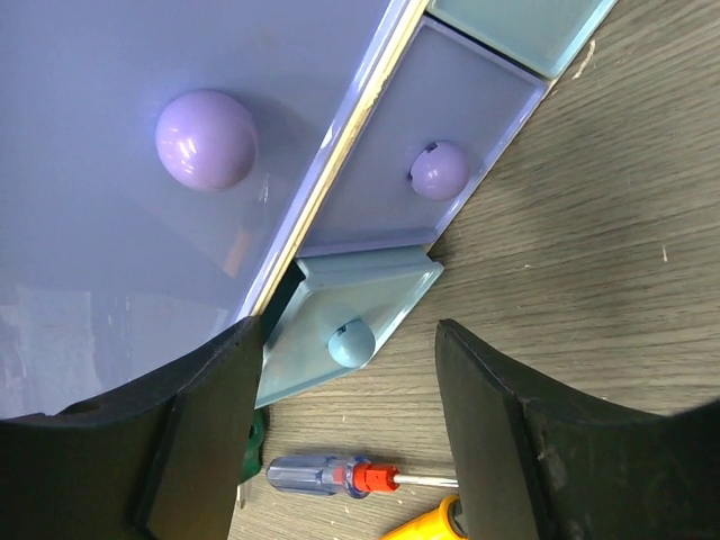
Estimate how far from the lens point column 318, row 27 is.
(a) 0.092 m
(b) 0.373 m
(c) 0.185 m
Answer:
a
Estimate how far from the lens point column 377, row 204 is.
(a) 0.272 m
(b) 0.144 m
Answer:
b
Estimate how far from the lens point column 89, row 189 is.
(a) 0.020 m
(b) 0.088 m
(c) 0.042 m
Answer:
b
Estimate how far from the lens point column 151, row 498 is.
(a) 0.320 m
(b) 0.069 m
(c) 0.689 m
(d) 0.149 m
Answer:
b
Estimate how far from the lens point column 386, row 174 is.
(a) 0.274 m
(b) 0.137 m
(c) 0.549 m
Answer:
b
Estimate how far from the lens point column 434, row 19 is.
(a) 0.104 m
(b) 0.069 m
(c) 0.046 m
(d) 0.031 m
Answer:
a
